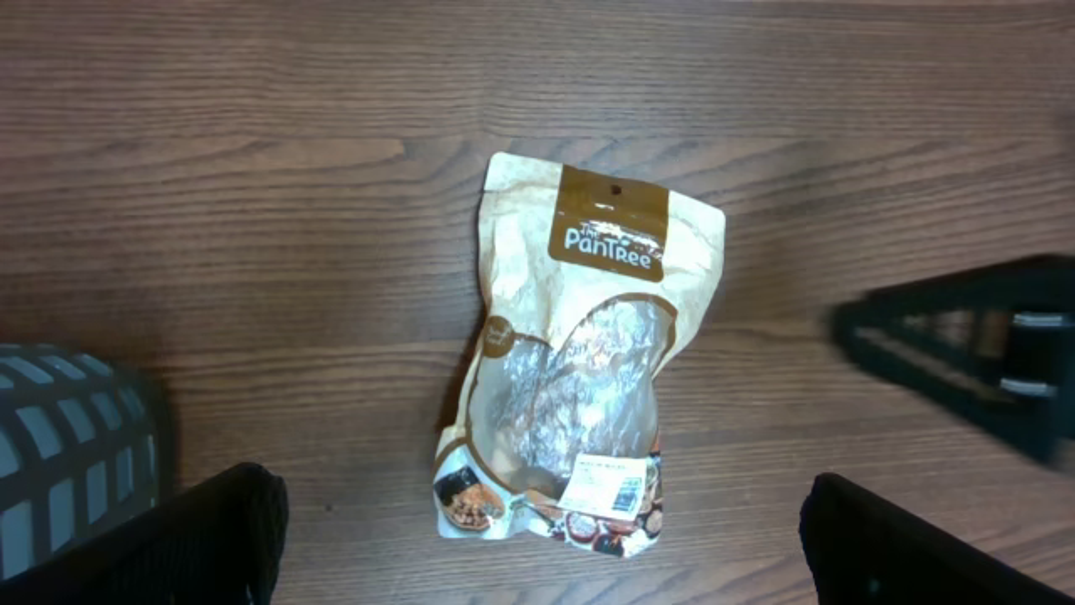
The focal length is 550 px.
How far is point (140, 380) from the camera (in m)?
0.293
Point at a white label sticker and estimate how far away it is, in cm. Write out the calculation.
Position in the image: (607, 486)
Edge pixels: (598, 514), (607, 458)
Span in pixels = sqrt((607 - 598)^2 + (514 - 458)^2) = 57 px
Actual span: about 3.4 cm
Distance = focal length * actual span / span in pixels = 550 * 3.4 / 57 = 32.8 cm
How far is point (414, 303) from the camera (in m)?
0.330
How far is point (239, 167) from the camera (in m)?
0.313
